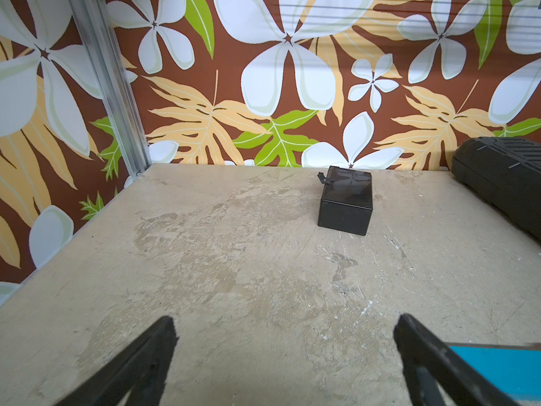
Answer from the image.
Moving straight along its axis, the tool tip reaches the level of the blue block at (x=528, y=374) after 3.9 centimeters.
The TCP, moving up or down in the tool frame to center on the blue block at (x=528, y=374), needs to go 10.7 centimeters down.
With the gripper as reference, the blue block at (x=528, y=374) sits to the right.
